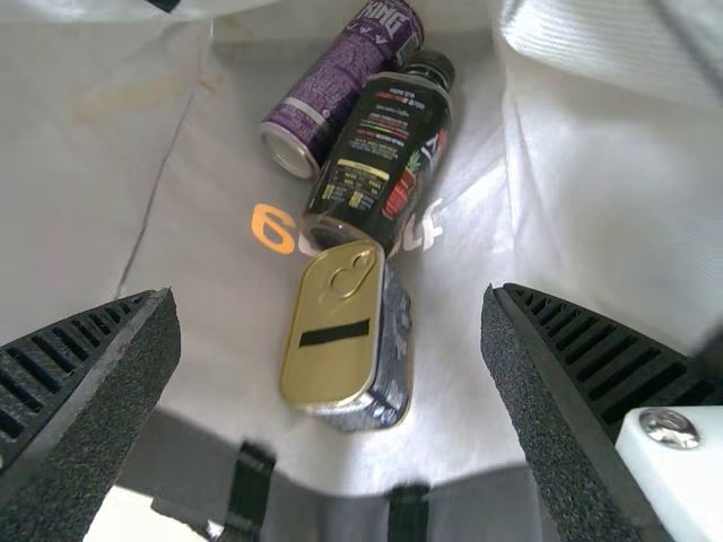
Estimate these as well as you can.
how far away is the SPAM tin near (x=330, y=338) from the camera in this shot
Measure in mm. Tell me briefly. The SPAM tin near (x=330, y=338) appears at a camera distance of 250 mm.
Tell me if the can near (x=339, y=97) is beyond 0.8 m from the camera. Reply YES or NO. NO
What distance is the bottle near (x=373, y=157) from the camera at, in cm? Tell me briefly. The estimated depth of the bottle near (x=373, y=157) from the camera is 28.2 cm.
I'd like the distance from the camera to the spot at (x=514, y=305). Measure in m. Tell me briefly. In this image, the depth of the spot at (x=514, y=305) is roughly 0.103 m.
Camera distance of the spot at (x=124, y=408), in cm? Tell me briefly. The depth of the spot at (x=124, y=408) is 8.6 cm.
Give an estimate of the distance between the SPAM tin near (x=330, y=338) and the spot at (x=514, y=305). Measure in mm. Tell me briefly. From the SPAM tin near (x=330, y=338) to the spot at (x=514, y=305) it is 159 mm.
